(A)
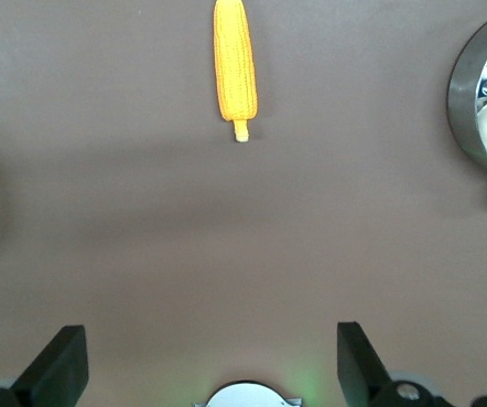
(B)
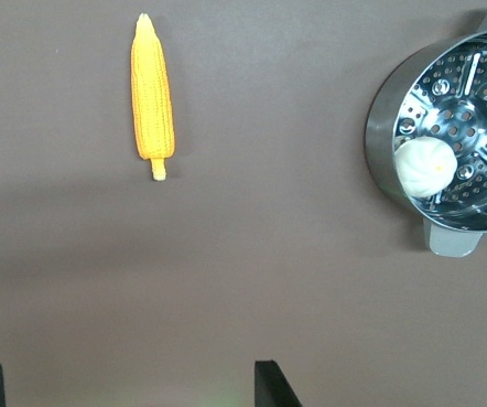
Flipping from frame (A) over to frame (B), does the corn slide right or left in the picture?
Left.

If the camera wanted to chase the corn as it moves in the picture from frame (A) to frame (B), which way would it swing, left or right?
Left.

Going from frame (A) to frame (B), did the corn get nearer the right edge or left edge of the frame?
Left edge.

